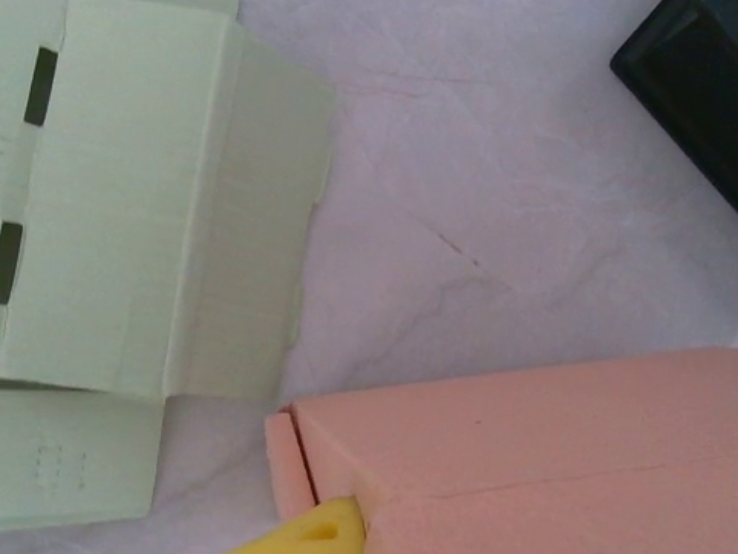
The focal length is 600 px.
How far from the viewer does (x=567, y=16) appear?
233mm

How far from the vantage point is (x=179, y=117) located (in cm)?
15.3

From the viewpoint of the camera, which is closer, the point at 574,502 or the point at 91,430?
the point at 574,502

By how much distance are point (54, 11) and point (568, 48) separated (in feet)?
0.570

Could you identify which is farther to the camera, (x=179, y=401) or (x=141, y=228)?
(x=179, y=401)

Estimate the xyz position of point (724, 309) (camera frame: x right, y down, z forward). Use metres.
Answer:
(0.139, 0.013, 0.233)

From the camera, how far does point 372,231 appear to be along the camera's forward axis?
19.5cm

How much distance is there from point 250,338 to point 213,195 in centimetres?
4.0

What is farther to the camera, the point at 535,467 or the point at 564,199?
the point at 564,199

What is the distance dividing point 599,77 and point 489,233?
81 mm

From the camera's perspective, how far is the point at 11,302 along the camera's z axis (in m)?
0.140

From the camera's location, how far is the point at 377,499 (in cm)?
7.5

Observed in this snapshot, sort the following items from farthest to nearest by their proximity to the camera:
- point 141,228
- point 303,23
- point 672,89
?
point 672,89 > point 303,23 > point 141,228

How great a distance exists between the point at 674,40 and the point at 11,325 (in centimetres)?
22.3

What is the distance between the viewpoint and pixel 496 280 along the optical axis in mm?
206

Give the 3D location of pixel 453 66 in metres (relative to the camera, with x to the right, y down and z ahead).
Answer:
(0.030, -0.073, 0.214)

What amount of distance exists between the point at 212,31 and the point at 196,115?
0.074ft

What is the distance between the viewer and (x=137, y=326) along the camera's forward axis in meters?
0.144

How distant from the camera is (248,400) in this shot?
0.175 metres

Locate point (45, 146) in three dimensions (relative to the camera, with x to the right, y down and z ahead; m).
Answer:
(-0.079, -0.032, 0.148)

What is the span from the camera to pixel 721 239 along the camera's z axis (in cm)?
23.9

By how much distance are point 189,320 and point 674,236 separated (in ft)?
0.605

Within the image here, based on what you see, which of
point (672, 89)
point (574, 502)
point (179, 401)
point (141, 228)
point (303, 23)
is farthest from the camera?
point (672, 89)
